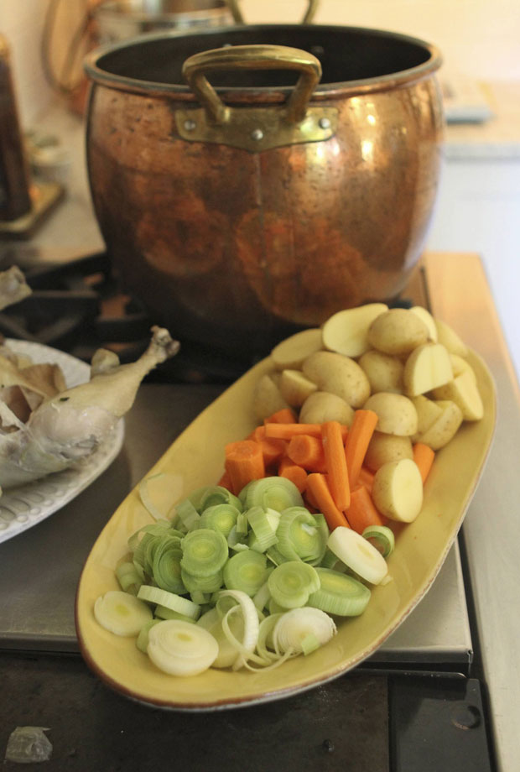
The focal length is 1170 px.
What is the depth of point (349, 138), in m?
0.891
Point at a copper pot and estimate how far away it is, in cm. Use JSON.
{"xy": [264, 174], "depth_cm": 88.2}
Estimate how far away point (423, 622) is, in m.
0.769
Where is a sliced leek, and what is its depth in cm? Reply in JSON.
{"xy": [181, 648], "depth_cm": 69.8}
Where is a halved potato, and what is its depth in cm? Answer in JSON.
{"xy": [337, 376], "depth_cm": 87.9}
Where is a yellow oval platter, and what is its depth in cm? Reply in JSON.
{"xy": [354, 631], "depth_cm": 72.3}
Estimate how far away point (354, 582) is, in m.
0.748
